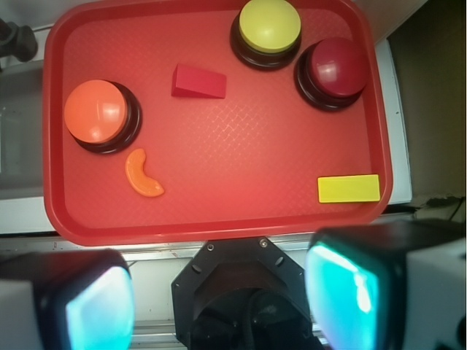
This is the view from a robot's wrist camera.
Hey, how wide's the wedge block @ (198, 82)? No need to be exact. 3 cm
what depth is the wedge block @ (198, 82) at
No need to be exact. About 27 cm from the camera.
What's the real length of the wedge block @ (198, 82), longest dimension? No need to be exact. About 6 cm, I think.
